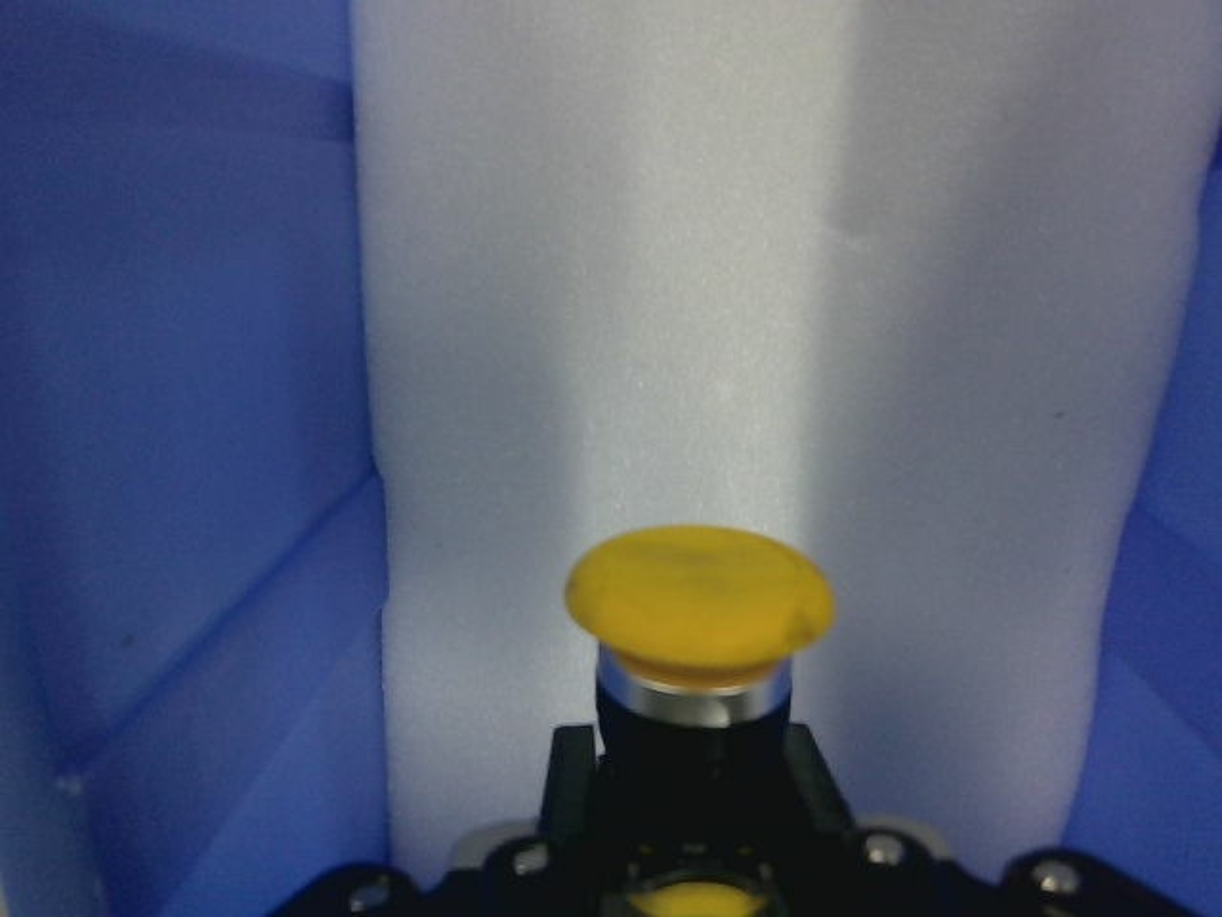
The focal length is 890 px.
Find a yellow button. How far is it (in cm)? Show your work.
Location: (694, 602)
Edges: (568, 604), (833, 604)
Apparent span = 833 - 568 = 265 px
Actual span ~ 4.4 cm
Distance = focal length * actual span / apparent span = 890 * 4.4 / 265 = 14.8 cm
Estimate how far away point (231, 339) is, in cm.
14.3
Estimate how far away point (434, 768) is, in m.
0.233
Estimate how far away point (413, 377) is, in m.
0.201
